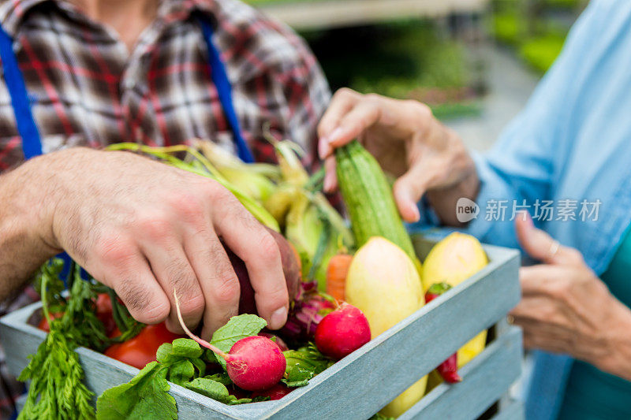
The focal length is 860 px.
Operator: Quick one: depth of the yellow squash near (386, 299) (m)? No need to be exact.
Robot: 0.72 m from the camera.
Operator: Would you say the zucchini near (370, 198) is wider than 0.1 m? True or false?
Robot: false
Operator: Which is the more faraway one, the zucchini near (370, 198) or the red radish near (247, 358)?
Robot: The zucchini is the farther one.
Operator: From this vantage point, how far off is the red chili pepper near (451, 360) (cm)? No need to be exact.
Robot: Approximately 72 cm.
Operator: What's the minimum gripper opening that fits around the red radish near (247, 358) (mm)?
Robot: It's about 38 mm across.
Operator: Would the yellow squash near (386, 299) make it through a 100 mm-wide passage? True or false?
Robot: true
